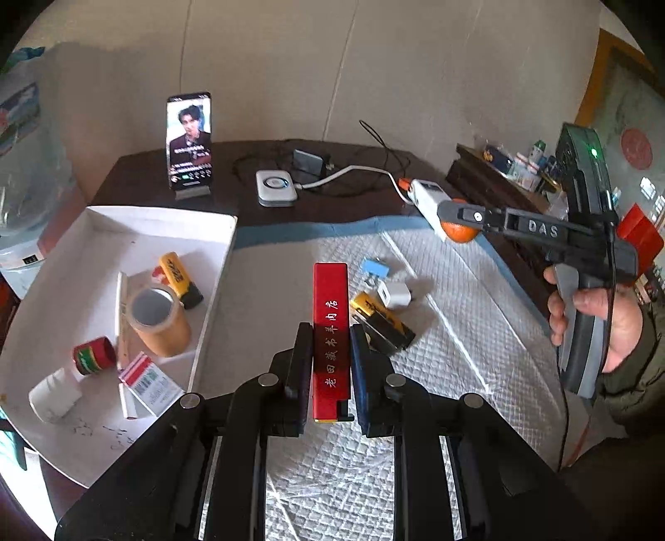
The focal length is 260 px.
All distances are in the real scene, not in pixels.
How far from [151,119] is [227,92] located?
0.20 m

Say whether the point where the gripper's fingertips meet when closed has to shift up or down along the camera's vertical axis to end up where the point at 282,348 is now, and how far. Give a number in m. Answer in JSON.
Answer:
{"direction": "down", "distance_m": 0.037}

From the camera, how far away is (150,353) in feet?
0.62

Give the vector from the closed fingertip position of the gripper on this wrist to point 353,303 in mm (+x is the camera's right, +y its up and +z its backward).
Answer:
(26, 1, -145)

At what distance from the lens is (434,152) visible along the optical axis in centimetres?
80.6

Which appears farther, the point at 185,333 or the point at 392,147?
the point at 392,147

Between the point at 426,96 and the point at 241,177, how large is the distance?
632mm

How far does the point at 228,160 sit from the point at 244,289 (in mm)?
333

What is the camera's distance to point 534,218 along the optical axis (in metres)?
0.12

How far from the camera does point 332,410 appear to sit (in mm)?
100

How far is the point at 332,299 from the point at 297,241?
22.0 centimetres

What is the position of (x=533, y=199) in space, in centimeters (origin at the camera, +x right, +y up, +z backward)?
(67.7, 23.9, -62.5)

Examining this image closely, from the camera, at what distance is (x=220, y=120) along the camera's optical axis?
51.4cm

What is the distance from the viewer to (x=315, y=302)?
125mm

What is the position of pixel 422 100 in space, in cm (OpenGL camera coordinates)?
(28.9, 53.5, -63.2)

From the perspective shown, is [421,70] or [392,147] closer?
[421,70]

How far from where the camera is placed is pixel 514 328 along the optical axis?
0.31 metres

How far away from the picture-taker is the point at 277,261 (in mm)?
303

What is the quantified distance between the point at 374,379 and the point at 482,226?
0.15 meters

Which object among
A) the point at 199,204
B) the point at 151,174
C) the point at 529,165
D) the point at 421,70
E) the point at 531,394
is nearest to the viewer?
the point at 531,394

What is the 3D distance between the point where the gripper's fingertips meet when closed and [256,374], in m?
0.12

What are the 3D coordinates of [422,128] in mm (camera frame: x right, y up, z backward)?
(308, 475, -714)

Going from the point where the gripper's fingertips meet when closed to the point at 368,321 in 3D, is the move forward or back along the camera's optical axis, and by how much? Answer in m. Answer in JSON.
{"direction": "forward", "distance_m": 0.111}

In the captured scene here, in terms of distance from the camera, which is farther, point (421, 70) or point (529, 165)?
point (529, 165)

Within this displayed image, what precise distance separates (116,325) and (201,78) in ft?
1.83

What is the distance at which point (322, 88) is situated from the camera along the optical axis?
53.8cm

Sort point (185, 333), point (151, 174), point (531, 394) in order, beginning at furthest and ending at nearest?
1. point (151, 174)
2. point (531, 394)
3. point (185, 333)
